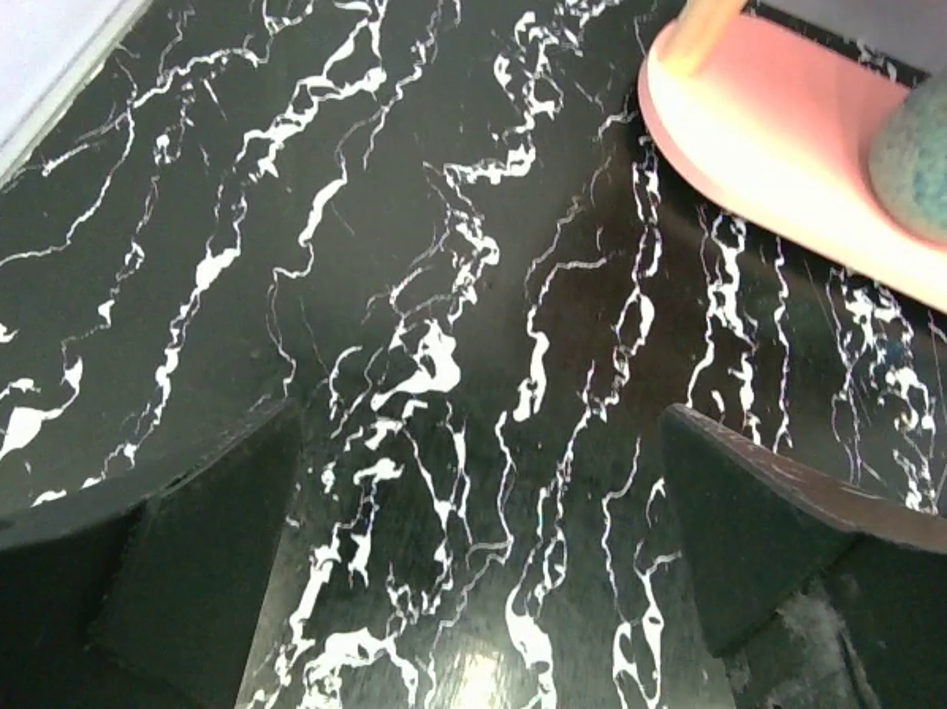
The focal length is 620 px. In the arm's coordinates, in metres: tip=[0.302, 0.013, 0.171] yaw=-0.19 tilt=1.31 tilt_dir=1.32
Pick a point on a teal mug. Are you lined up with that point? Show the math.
Teal mug: at (944, 154)
Where the gripper would land, going straight down: (405, 516)
Gap right in the image: about 0.289 m
Gap up in the image: about 0.201 m
Image right, in the arm's axes = (cos(yaw), sin(yaw)) = (cos(-0.19), sin(-0.19)) = (0.982, -0.189)
Image up, in the arm's axes = (-sin(yaw), cos(yaw)) = (0.189, 0.982)
Move = gap right * image right + gap up * image up = 0.289 * (0.982, -0.189) + 0.201 * (0.189, 0.982) = (0.322, 0.143) m
Target = tip + move = (0.302, 0.013) + (0.322, 0.143) = (0.624, 0.156) m
Distance to move = sqrt(0.322^2 + 0.143^2) = 0.352 m
Lined up (within 0.02 m)? 0.352 >= 0.02, so no
